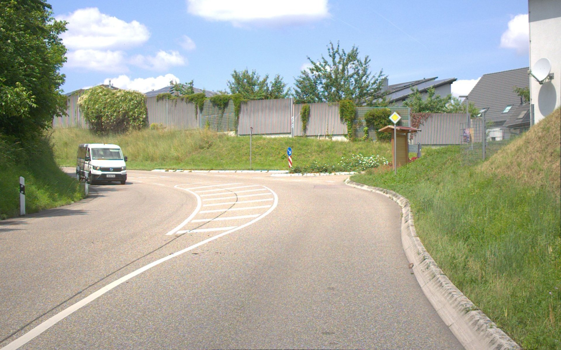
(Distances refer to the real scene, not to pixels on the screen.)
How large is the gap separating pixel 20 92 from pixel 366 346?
27114 millimetres

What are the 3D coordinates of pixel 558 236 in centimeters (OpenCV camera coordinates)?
(339, 78, 1214)

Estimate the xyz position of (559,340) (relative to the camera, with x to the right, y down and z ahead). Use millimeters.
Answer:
(1998, 1199, 7128)

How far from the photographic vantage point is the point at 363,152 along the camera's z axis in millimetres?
79490

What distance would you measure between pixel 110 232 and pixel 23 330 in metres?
11.2

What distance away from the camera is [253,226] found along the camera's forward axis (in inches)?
868

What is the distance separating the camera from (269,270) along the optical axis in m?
13.6

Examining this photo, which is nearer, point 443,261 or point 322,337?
point 322,337

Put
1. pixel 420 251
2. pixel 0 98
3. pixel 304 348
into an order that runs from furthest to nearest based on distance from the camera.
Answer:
pixel 0 98
pixel 420 251
pixel 304 348

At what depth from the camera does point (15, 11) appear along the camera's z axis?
3958 centimetres

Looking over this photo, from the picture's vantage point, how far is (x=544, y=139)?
2161 centimetres

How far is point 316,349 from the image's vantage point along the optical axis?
26.5ft

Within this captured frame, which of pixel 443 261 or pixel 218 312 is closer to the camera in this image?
pixel 218 312

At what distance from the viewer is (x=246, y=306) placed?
408 inches

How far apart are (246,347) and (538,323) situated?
2.34m

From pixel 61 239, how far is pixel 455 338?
11.0m

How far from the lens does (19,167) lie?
3336cm

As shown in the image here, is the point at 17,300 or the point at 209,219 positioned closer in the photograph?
the point at 17,300

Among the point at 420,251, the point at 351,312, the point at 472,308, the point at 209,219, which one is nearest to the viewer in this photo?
the point at 472,308

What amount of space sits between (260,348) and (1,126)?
29.9 meters

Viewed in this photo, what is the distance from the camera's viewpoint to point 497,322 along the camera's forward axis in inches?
332

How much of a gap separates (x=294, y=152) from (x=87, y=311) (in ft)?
230

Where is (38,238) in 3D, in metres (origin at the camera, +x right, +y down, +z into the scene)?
(-4.39, 1.23, 18.33)
